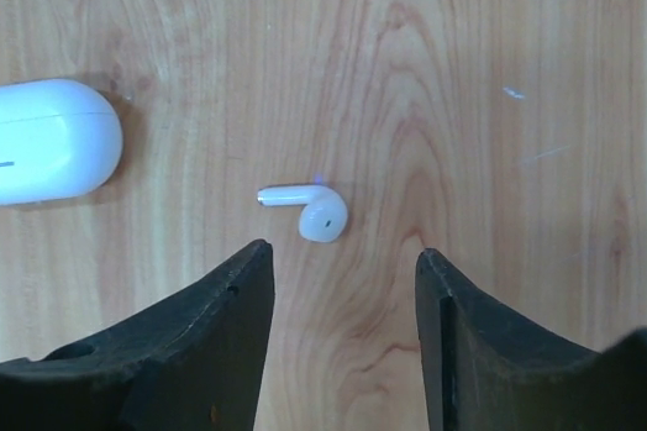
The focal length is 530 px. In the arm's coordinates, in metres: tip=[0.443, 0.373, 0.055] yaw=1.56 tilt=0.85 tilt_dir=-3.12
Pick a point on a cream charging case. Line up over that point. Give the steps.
Cream charging case: pixel (17, 141)
Where the gripper would land: (351, 242)
Gap right in the image ≈ -0.105 m
Gap up in the image ≈ 0.035 m
Image right, in the arm's axes = (cos(yaw), sin(yaw)) = (cos(1.56), sin(1.56)) = (0.011, 1.000)
Image up, in the arm's axes = (-sin(yaw), cos(yaw)) = (-1.000, 0.011)
Move = gap right × image right + gap up × image up = -0.105 × (0.011, 1.000) + 0.035 × (-1.000, 0.011) = (-0.036, -0.105) m
Goal = tip + move = (0.443, 0.373) + (-0.036, -0.105) = (0.407, 0.268) m
Distance to move = √((-0.036)² + (-0.105)²) = 0.111 m
Lined up before the move (within 0.02 m)? 0.111 ≥ 0.02, so no
